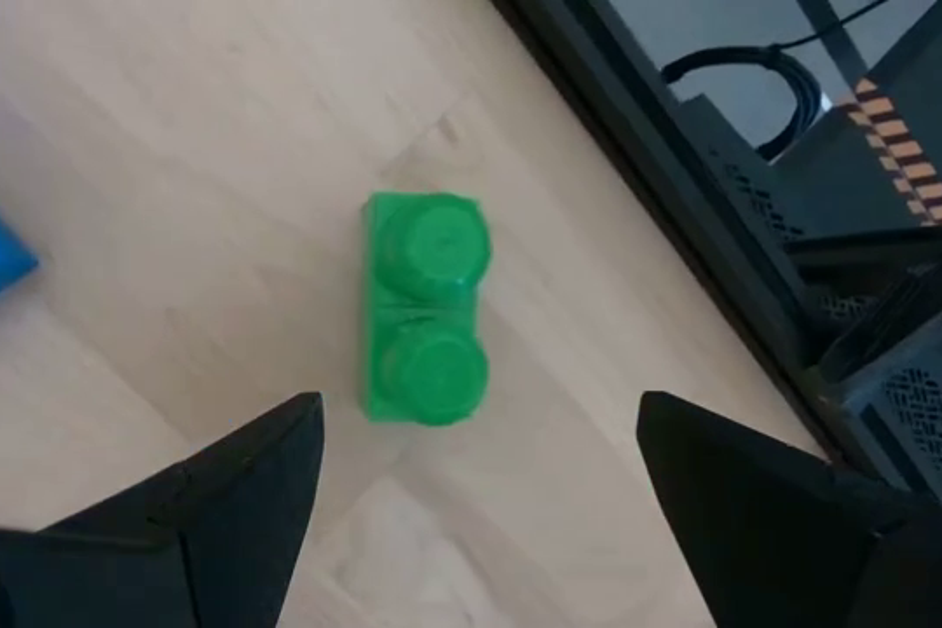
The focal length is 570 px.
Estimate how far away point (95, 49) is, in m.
0.149
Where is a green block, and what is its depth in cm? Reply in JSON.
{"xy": [426, 367], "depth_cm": 13.7}
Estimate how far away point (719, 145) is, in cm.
18.8
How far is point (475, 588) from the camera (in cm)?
17.9
